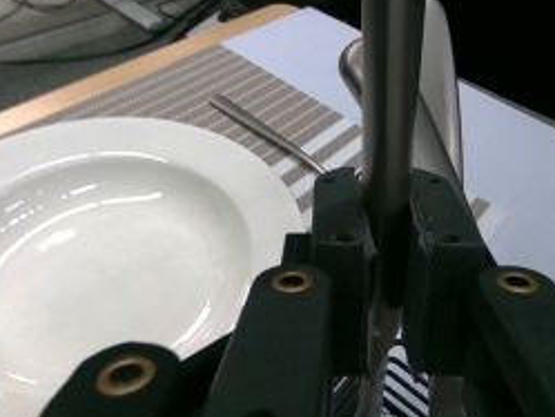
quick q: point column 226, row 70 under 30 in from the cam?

Yes

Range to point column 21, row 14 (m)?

Estimated at 2.029 m.

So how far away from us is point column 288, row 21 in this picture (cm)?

The depth is 49.0 cm.

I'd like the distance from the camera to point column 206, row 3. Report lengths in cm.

I'd estimate 220.3 cm.

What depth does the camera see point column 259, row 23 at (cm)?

Maybe 50.5 cm.

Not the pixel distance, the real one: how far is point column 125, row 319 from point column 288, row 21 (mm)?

Close to 349 mm.

